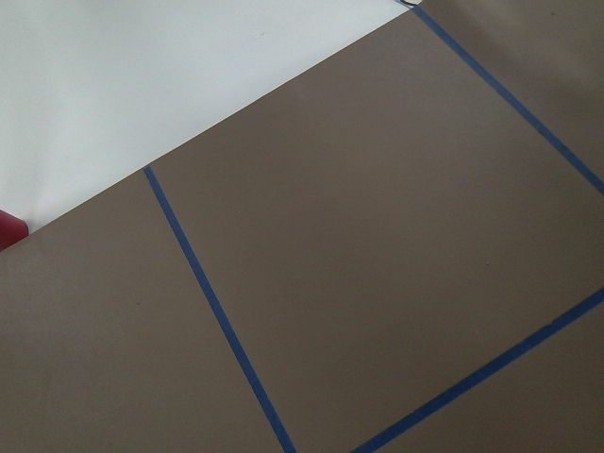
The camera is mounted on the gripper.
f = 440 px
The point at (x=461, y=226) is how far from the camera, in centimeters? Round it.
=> 46 centimeters
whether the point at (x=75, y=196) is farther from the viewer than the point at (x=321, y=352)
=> yes
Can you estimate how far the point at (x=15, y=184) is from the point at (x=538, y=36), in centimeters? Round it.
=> 76 centimeters
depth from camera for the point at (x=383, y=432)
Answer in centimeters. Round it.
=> 40 centimeters
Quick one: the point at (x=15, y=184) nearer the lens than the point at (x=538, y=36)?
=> no
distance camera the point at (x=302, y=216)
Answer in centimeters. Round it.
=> 49 centimeters
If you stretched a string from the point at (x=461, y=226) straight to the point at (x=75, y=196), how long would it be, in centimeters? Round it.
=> 54 centimeters
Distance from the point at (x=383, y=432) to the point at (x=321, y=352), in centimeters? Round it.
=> 9 centimeters
